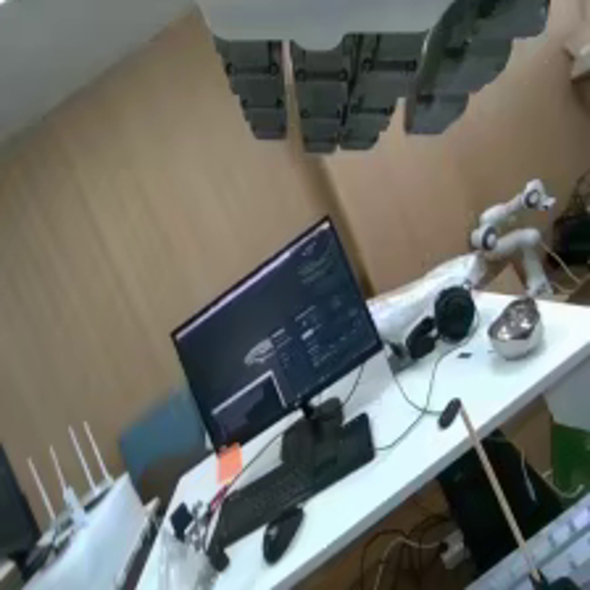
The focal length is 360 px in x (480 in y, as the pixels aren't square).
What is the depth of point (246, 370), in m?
1.056
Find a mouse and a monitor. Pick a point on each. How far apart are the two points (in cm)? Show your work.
Mouse: at (280, 533), depth ~ 72.4 cm
Monitor: at (301, 320), depth ~ 104.0 cm
Gap in the image plane ~ 31.0 cm
Depth gap = 104.0 - 72.4 = 31.6 cm
Total distance = sqrt(gap in the image plane**2 + depth gap**2) = sqrt(31.0**2 + 31.6**2) = 44.3 cm
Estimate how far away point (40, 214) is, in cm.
263.9
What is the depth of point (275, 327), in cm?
104.8
